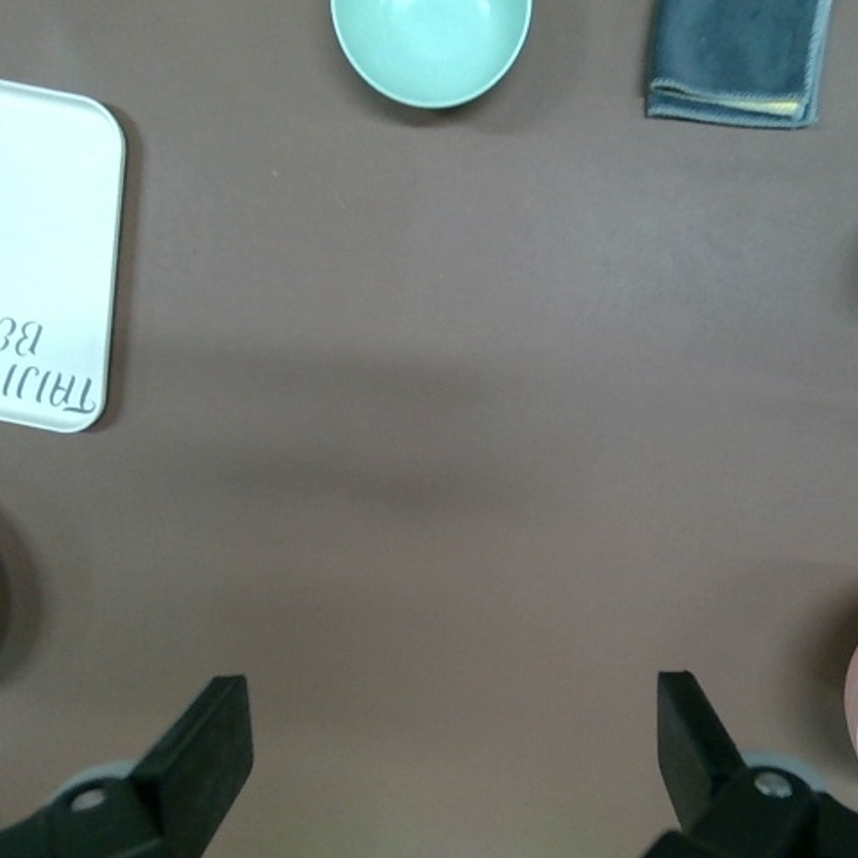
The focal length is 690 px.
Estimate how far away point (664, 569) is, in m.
0.58
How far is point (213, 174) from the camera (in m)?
0.54
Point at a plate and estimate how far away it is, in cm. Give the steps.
Pixel: (22, 159)
Edge pixels: (25, 86), (25, 422)
Span in the image = 422 - 86 = 336 px
Real span ≈ 26.6 cm
Depth = focal length * real span / span in the image = 690 * 26.6 / 336 = 54.6 cm
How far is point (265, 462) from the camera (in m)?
0.58
